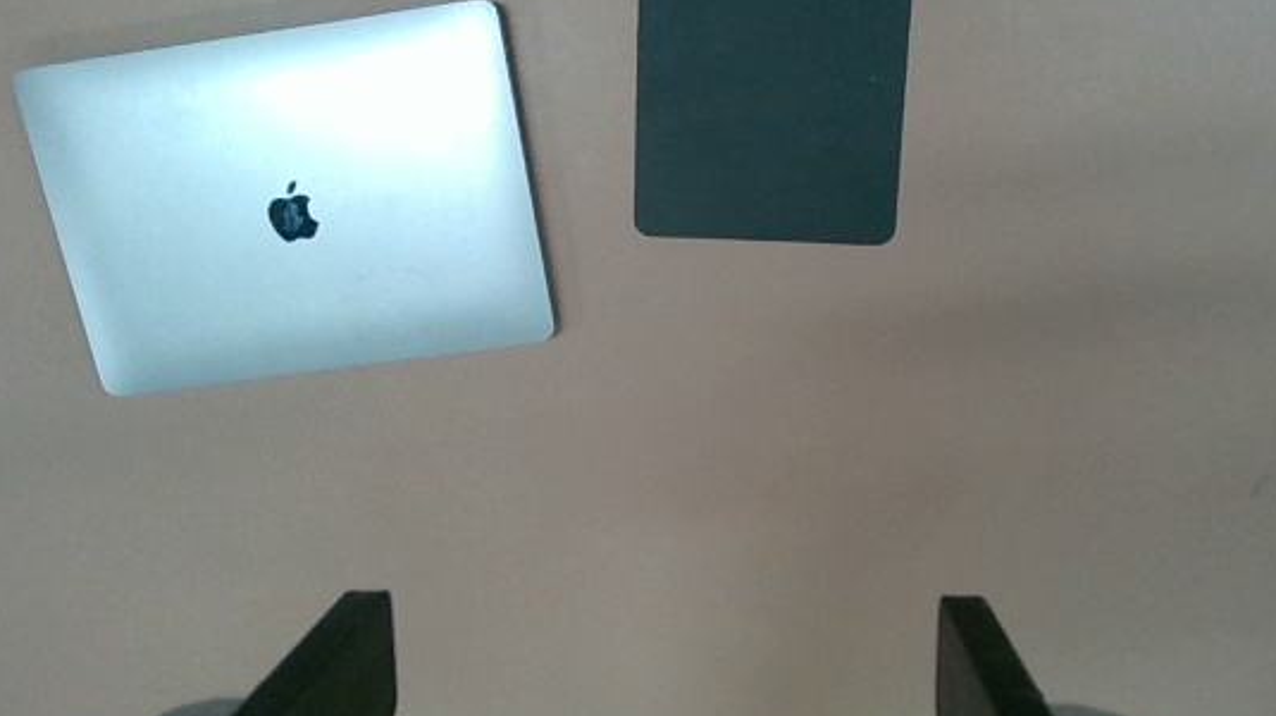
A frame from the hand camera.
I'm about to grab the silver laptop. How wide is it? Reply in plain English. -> Around 21.1 centimetres, I'd say.
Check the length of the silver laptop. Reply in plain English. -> Somewhere around 30.6 centimetres.
